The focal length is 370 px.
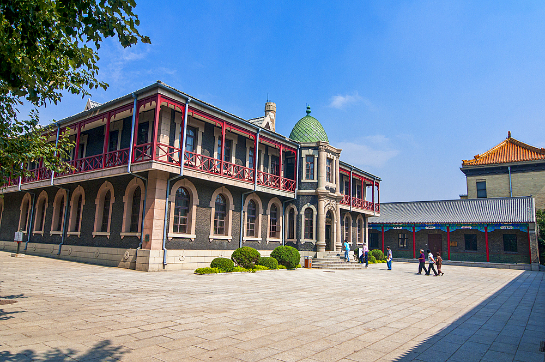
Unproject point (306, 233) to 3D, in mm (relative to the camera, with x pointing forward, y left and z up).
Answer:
(25562, -2354, -3597)

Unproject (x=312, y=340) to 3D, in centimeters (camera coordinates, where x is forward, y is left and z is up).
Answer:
(616, -67, -265)

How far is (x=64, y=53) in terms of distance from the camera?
18.9 ft

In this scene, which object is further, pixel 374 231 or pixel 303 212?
pixel 374 231

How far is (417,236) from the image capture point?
125 feet

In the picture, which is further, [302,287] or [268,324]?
[302,287]

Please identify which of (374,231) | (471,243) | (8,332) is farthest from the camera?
(374,231)

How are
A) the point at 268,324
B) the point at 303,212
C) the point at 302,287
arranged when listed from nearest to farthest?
the point at 268,324 → the point at 302,287 → the point at 303,212

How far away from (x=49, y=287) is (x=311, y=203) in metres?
17.7

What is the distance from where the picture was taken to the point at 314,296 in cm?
1121

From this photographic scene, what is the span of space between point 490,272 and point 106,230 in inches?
976

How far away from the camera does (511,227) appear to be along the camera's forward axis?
31094 mm

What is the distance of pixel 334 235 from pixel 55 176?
1857 cm

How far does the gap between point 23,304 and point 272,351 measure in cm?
601

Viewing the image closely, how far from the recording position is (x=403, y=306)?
9.98 m

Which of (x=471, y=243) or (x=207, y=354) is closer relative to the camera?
(x=207, y=354)

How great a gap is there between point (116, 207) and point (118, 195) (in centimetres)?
63

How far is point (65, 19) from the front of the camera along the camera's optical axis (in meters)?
4.94

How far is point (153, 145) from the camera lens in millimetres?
16219

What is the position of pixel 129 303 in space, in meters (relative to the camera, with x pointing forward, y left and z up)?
(8.68, 3.36, -2.88)

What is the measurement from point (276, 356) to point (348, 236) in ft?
90.4

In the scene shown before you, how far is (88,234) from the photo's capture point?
20359 mm

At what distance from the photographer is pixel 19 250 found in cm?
2412
